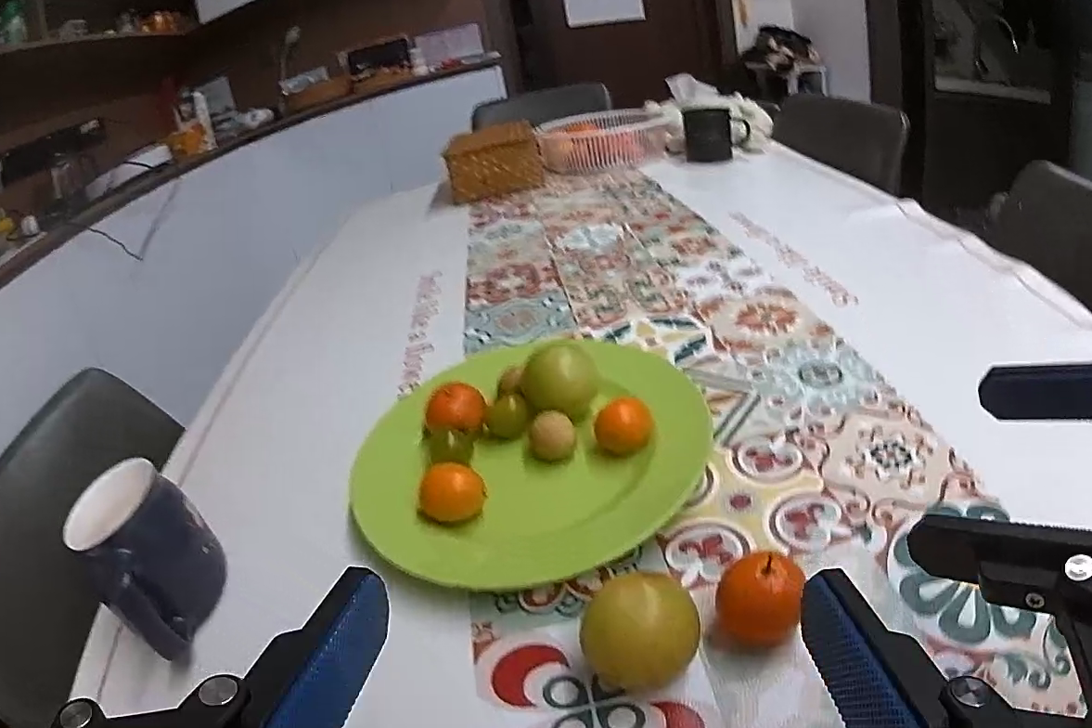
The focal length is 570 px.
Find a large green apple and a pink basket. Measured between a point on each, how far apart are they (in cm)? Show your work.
Large green apple: pixel (559, 378), depth ~ 34.7 cm
Pink basket: pixel (605, 136), depth ~ 90.1 cm
Difference across the image ~ 46.4 cm
Depth difference = 90.1 - 34.7 = 55.4 cm
Distance = sqrt(difference across the image**2 + depth difference**2) = sqrt(46.4**2 + 55.4**2) = 72.3 cm
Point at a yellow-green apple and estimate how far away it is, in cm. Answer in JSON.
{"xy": [640, 629], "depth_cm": 20.2}
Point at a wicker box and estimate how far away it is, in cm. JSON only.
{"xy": [494, 159], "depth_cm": 86.9}
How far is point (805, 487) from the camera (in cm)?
30.1
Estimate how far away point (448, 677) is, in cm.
24.0
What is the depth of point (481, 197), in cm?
90.4
